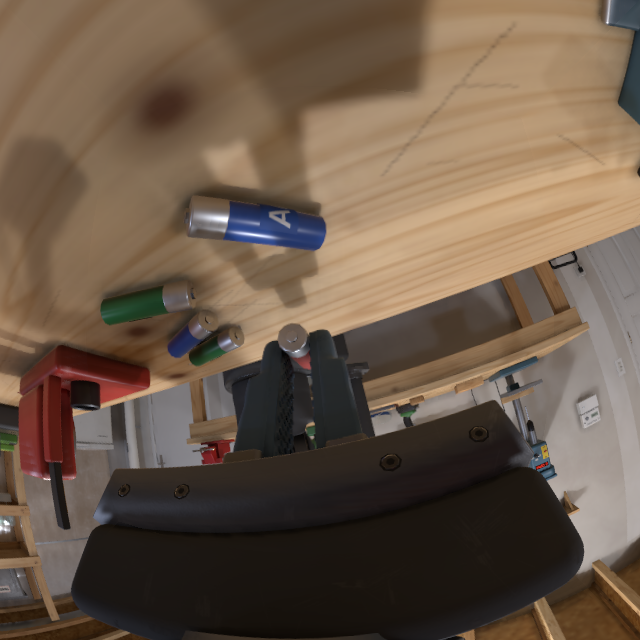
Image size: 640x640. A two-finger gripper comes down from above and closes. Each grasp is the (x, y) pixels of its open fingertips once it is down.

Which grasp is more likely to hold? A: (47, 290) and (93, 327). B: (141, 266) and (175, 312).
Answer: B

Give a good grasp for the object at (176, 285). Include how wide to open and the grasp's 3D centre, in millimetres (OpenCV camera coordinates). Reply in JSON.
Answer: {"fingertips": [[117, 267], [158, 318]], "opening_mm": 52, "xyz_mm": [-87, -11, 126]}

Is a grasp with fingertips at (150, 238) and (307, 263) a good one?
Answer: No

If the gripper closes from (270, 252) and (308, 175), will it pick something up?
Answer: Yes

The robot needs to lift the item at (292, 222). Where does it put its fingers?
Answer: [[242, 243], [272, 177]]

